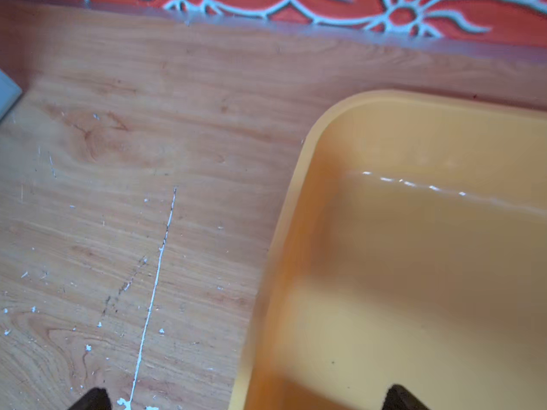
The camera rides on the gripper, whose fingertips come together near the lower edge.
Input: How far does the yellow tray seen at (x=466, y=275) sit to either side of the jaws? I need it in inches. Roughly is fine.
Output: 6 inches to the right
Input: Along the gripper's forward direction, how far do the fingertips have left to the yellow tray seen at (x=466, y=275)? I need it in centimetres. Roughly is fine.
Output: about 12 centimetres
